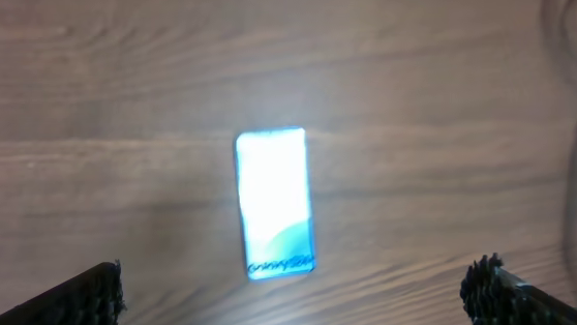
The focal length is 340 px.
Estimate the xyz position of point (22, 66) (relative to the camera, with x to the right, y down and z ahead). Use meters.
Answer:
(-0.276, -0.099, 0.341)

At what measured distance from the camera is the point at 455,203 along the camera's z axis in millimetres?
414

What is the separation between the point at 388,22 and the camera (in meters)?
0.418

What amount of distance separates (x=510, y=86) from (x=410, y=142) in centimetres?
16.6

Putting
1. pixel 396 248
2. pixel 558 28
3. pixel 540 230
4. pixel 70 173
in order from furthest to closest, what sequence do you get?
pixel 558 28 → pixel 540 230 → pixel 396 248 → pixel 70 173

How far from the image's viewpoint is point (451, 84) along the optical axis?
0.426m

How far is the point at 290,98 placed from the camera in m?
0.388

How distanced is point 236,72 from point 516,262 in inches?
16.41

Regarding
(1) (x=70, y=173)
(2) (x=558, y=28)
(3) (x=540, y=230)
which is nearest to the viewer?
(1) (x=70, y=173)

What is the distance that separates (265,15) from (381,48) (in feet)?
0.478

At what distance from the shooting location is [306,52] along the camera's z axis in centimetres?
39.6

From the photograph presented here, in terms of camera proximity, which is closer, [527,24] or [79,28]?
[79,28]

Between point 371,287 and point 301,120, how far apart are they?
208 millimetres

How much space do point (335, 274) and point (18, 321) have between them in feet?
1.141

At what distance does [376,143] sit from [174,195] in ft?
0.783

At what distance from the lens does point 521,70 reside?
44.7 cm

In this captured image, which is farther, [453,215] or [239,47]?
[453,215]

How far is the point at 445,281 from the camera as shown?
404mm

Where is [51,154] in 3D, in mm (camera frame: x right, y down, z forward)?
(-244, -8, 339)

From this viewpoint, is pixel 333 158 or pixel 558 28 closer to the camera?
pixel 333 158

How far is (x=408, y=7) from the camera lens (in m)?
0.424

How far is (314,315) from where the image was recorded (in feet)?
1.224

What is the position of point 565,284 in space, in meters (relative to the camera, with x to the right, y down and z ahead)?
(0.357, 0.157, 0.433)
